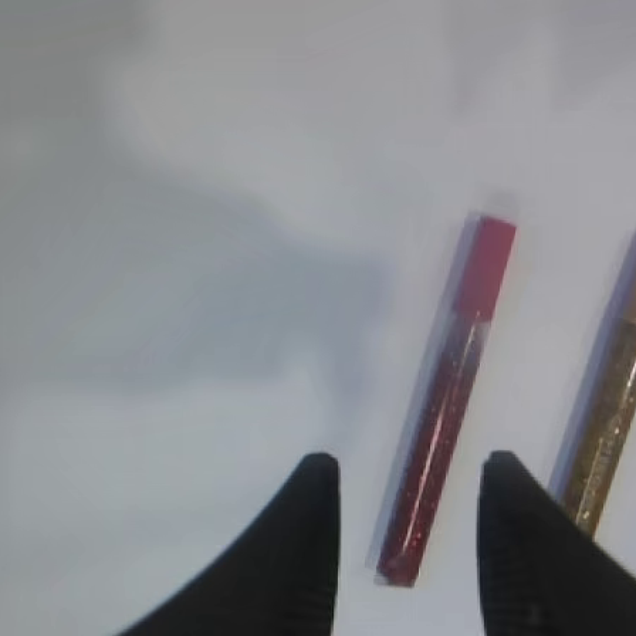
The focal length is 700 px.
Which way does the gold pen located at (623, 375) slide in the picture if it's pulled toward the red glue pen located at (446, 399), right or left?
Left
To put the red glue pen located at (446, 399) at the image centre by turning the camera, should the camera turn left or right?
Right
If you ran np.flipud on the photo, which side would the gold pen located at (623, 375) appear on, left or right?
Right
